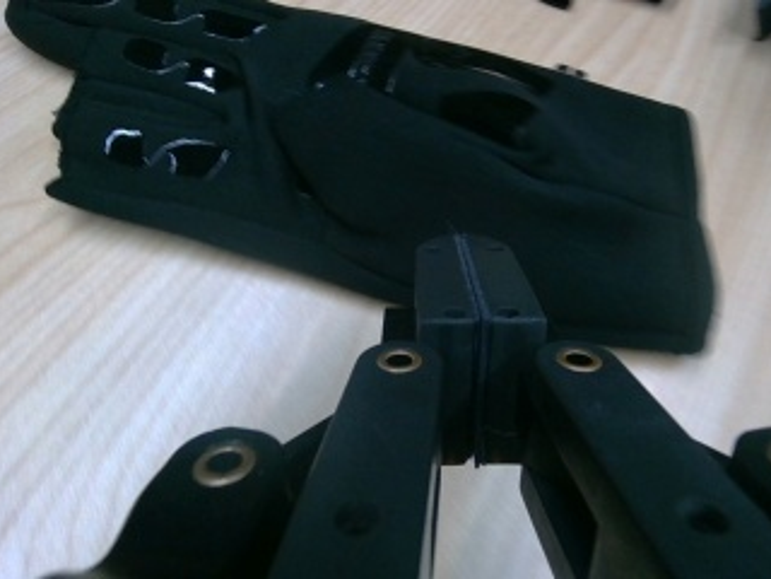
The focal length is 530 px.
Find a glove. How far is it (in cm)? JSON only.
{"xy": [309, 138], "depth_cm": 14.5}
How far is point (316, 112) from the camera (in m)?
0.149
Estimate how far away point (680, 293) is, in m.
0.137
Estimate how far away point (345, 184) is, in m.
0.140
